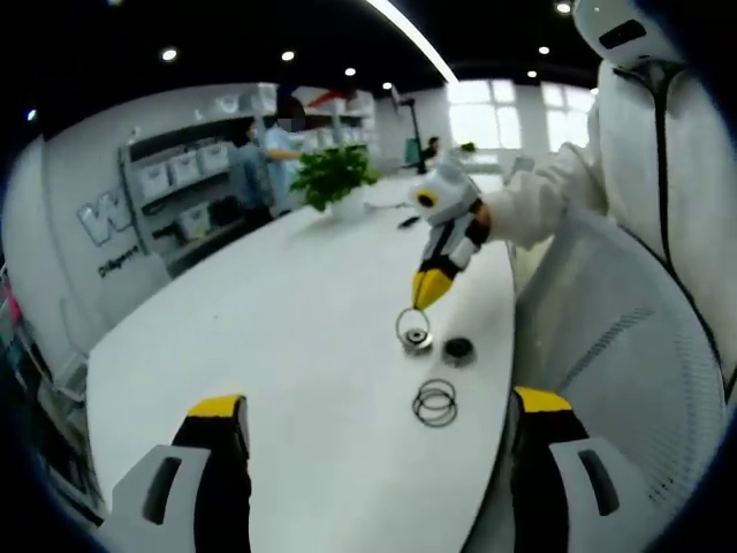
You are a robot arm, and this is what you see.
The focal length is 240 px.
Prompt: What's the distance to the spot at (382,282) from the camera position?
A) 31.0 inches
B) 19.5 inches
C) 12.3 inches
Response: B

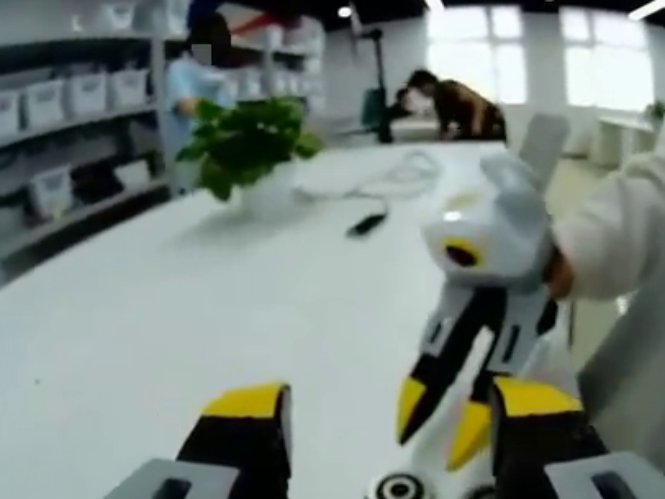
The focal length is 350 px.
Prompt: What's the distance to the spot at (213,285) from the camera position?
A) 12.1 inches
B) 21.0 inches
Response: B

